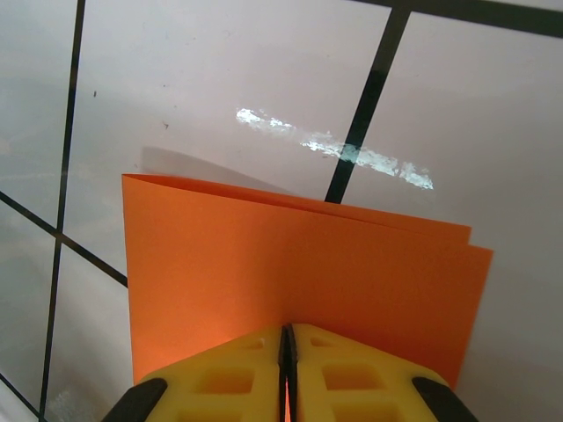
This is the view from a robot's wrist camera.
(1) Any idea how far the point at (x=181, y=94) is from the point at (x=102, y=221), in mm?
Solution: 56 mm
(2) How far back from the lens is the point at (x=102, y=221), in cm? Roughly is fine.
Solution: 12 cm
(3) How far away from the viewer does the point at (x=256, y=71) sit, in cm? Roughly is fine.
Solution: 9 cm
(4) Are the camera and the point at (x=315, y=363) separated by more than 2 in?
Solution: yes
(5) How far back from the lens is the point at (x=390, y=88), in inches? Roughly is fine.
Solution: 3 in
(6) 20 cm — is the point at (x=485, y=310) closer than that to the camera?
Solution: yes
